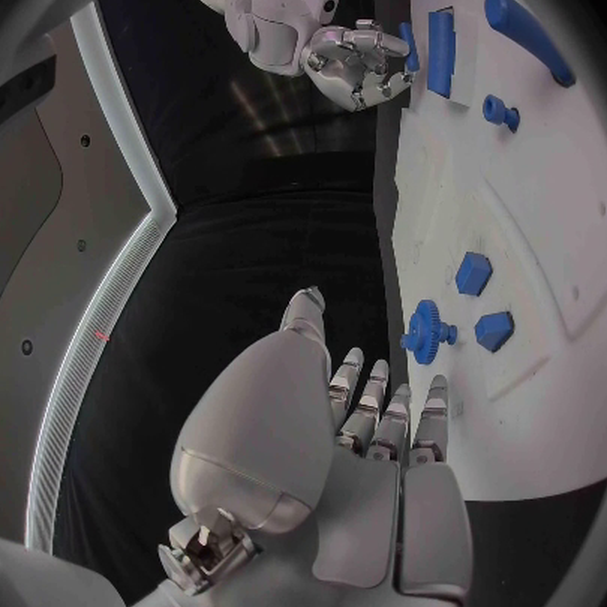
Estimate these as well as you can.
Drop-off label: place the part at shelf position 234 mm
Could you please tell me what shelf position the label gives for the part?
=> The label gives a shelf position of 234 mm.
Give me the depth of the spot at column 424, row 334.
=> 18.0 centimetres
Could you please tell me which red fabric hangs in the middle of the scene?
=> The fabric there is black, not red.
Which of the two, point column 337, row 312 or point column 140, row 234, is further from the camera?
=> point column 140, row 234
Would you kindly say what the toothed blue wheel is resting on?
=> It is resting on the white surface.
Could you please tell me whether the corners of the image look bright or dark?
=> The far corners of the image look dark, especially on the right side.
